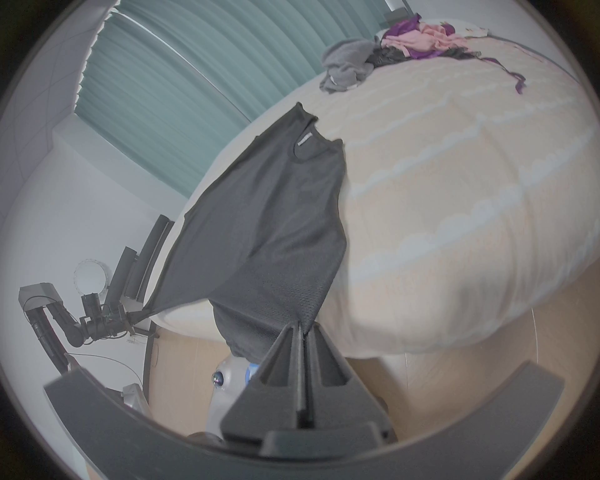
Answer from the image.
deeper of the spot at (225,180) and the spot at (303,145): The spot at (225,180).
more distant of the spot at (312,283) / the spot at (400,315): The spot at (312,283).
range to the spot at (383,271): 98mm.
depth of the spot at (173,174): 1916mm.
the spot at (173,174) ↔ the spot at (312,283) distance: 2779mm.
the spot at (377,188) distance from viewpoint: 130mm.
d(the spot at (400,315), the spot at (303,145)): 261mm.
